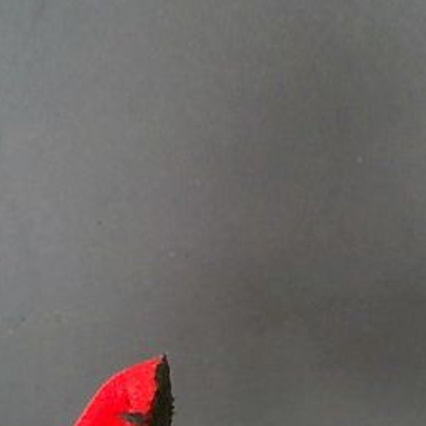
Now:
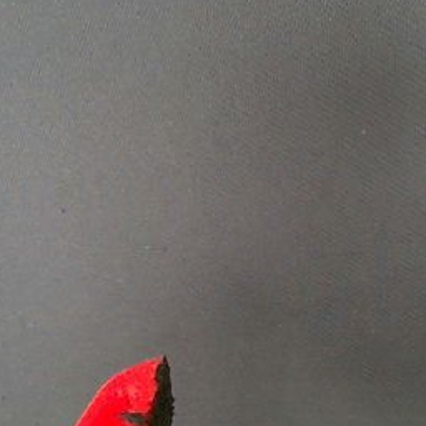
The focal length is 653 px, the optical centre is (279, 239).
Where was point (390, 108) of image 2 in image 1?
[382, 140]
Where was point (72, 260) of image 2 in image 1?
[105, 265]
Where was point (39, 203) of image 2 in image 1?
[77, 216]
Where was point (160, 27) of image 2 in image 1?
[189, 69]
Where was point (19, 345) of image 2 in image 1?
[54, 339]
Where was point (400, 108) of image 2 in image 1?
[390, 140]
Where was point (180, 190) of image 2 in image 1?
[202, 206]
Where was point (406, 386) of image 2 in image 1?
[394, 375]
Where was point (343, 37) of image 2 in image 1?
[344, 81]
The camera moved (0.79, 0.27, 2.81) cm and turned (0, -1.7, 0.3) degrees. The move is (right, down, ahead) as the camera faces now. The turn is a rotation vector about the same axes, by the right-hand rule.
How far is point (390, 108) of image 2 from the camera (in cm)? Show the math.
Match in image 1: (382, 140)
Lens distortion: small
Without the rotation = (382, 140) rotated by (0, 1.7, -0.3) degrees = (401, 139)
Parallax in y = 139 - 108 = 31 px
Pixels from centre = 139 - 239 = -100 px
Depth = (focal length · move down - pixels from centre · move ahead) / parallax = (653 · 0.27 - (-100) · 2.81) / 31 = (176.31 - (-281)) / 31 = 457.31 / 31 = 14.8 cm
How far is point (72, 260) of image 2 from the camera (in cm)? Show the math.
Match in image 1: (105, 265)
Lens distortion: small
Without the rotation = (105, 265) rotated by (0, 1.7, -0.3) degrees = (126, 266)
Parallax in x = 126 - 72 = 54 px
Pixels from centre = 126 - 279 = -153 px
Depth = (focal length · move right - pixels from centre · move ahead) / parallax = (653 · 0.79 - (-153) · 2.81) / 54 = (515.87 - (-429.93)) / 54 = 945.8 / 54 = 17.5 cm
